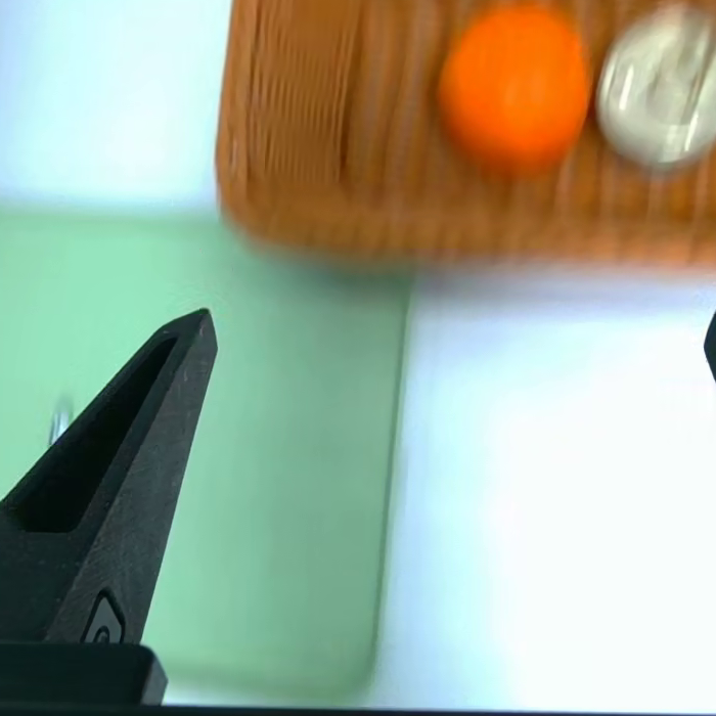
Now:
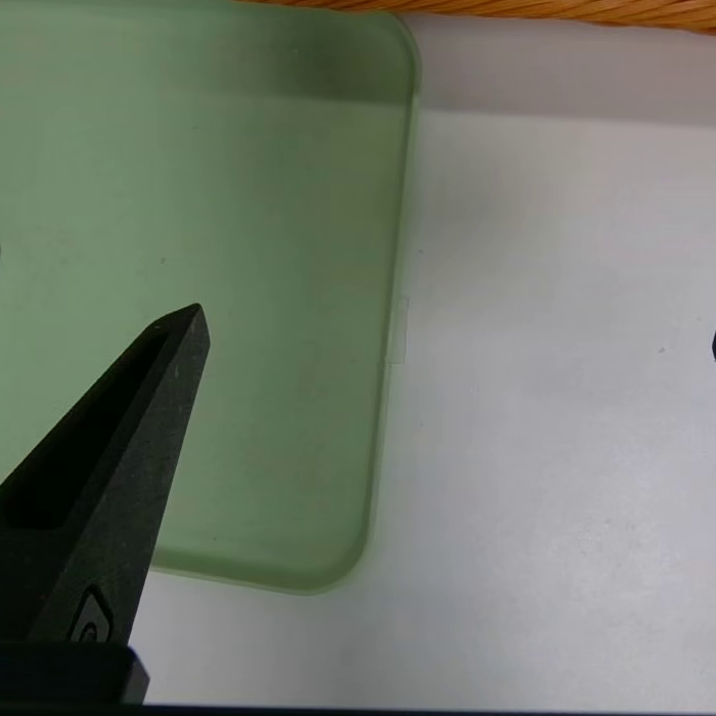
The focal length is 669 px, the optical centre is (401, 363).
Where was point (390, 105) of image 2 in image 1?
[387, 286]
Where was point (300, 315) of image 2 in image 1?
[316, 458]
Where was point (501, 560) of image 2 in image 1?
[491, 668]
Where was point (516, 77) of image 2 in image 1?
[488, 260]
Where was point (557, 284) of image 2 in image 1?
[529, 429]
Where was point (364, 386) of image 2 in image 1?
[370, 517]
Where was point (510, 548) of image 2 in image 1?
[498, 658]
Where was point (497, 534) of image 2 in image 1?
[486, 645]
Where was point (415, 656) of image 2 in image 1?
out of view
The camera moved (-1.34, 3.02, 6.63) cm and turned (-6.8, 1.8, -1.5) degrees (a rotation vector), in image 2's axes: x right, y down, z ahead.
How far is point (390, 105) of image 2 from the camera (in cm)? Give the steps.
Same point in image 1: (387, 286)
Lens distortion: small
Without the rotation = (387, 286) rotated by (6.8, -1.8, 1.5) degrees = (369, 203)
Parallax in y = 203 - 105 = 98 px
Pixels from centre = 203 - 363 = -160 px
Depth = (focal length * move down - pixels from centre * move ahead) / parallax = (669 * 3.02 - (-160) * 6.63) / 98 = (2020.38 - (-1060.8)) / 98 = 3081.18 / 98 = 31.4 cm
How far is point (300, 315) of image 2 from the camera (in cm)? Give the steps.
Same point in image 1: (316, 458)
Lens distortion: small
Without the rotation = (316, 458) rotated by (6.8, -1.8, 1.5) degrees = (294, 376)
Parallax in y = 376 - 315 = 61 px
Pixels from centre = 376 - 363 = 13 px
Depth = (focal length * move down - pixels from centre * move ahead) / parallax = (669 * 3.02 - 13 * 6.63) / 61 = (2020.38 - 86.19) / 61 = 1934.19 / 61 = 31.7 cm
